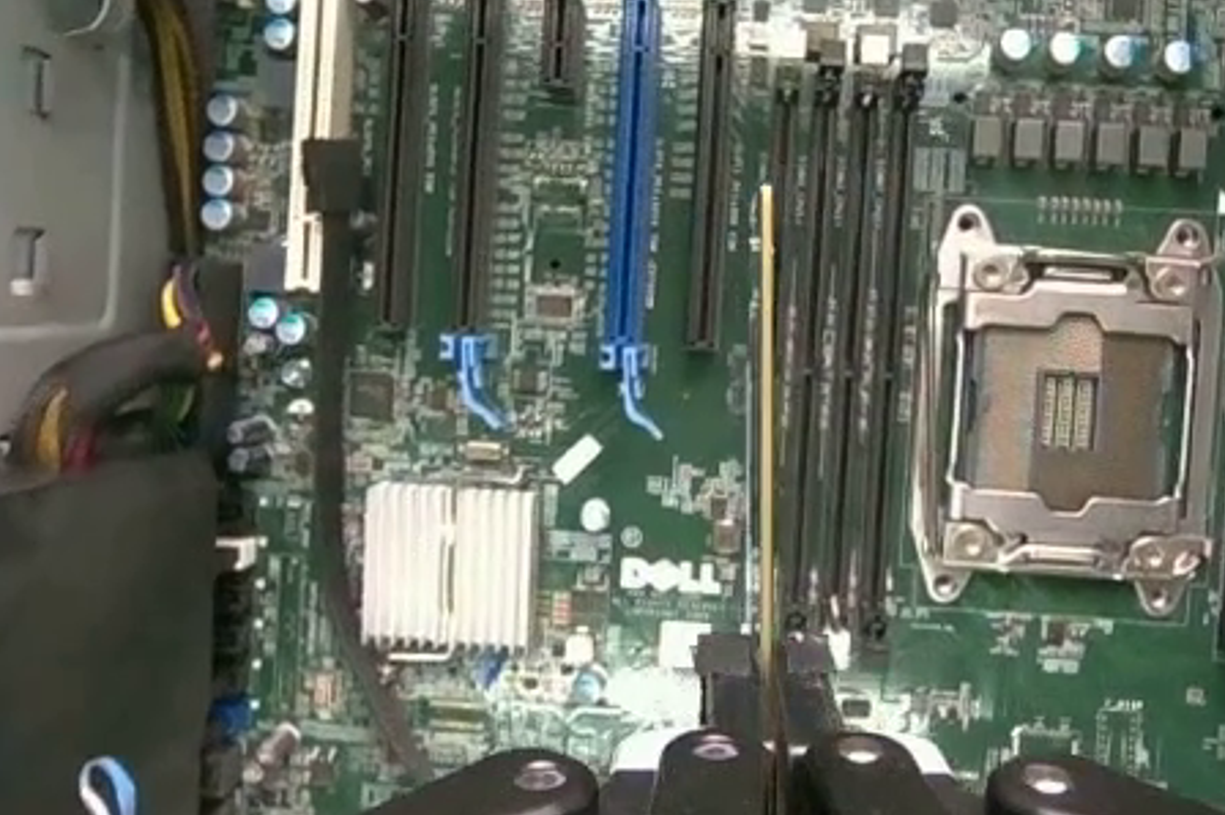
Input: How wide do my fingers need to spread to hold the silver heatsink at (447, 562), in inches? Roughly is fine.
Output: roughly 2 inches
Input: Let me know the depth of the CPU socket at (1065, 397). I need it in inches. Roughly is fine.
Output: It's about 11 inches away.
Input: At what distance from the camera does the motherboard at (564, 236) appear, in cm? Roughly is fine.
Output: 28 centimeters, roughly.
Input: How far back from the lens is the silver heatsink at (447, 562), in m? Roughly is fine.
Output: Looks like 0.28 meters.
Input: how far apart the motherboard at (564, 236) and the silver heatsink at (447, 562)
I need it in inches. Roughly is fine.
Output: Straight line: 4 inches.
